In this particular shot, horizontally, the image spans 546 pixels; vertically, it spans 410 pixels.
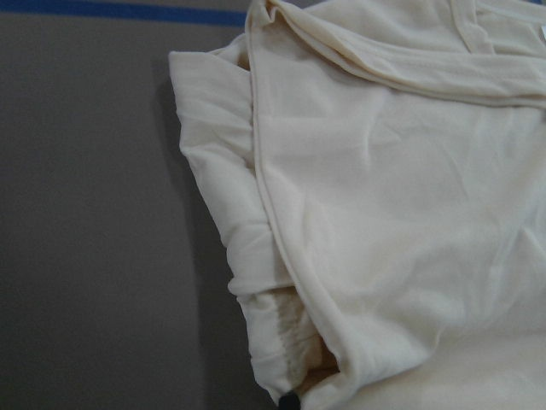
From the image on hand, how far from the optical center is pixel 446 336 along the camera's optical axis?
0.644ft

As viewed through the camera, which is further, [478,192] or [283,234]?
[478,192]

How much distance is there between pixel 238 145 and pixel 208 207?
36 millimetres

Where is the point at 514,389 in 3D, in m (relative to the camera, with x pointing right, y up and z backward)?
(0.123, -0.093, -0.201)

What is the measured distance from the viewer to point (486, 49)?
0.833 ft

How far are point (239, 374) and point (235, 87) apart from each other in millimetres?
144

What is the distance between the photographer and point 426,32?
0.822 feet

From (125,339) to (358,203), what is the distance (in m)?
0.133

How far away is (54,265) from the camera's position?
0.182m

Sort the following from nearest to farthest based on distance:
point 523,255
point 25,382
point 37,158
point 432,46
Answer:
point 25,382 → point 37,158 → point 523,255 → point 432,46

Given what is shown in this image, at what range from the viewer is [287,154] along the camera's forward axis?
0.677 feet

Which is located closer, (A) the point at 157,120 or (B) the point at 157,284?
(B) the point at 157,284

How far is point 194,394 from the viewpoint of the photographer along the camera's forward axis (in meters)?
0.179

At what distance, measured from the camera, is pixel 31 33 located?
0.209 meters

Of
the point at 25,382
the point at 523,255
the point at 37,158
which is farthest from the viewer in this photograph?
the point at 523,255

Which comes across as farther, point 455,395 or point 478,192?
point 478,192

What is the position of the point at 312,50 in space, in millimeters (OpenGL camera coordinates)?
(23, 91, -230)

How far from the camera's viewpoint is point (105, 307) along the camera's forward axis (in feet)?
0.598

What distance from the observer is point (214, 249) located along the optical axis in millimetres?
198

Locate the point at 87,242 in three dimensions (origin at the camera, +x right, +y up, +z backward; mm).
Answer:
(-88, -16, -188)

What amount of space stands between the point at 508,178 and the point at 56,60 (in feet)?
0.852

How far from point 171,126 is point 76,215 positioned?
6.5 centimetres

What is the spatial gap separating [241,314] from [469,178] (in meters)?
0.151
